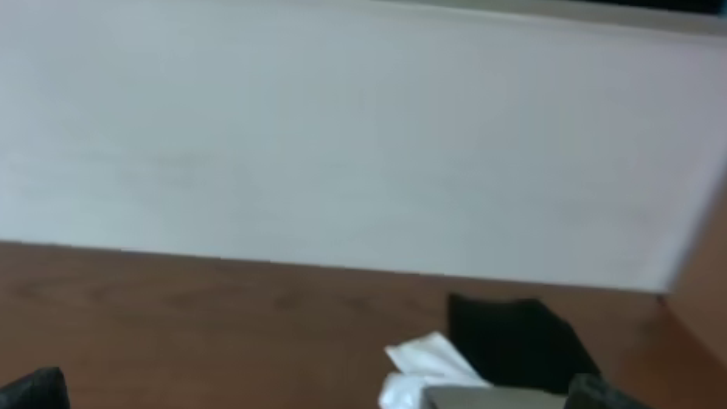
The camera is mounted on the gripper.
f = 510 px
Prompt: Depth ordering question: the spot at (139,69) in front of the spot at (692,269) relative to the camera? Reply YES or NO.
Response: YES

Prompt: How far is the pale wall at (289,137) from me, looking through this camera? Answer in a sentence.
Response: In this image, the depth of the pale wall at (289,137) is roughly 25.4 inches.

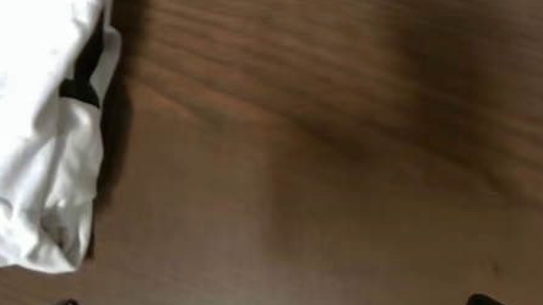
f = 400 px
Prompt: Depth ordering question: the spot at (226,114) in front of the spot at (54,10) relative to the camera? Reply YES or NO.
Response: NO

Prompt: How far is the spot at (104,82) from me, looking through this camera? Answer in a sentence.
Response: In this image, the depth of the spot at (104,82) is roughly 9.1 inches.

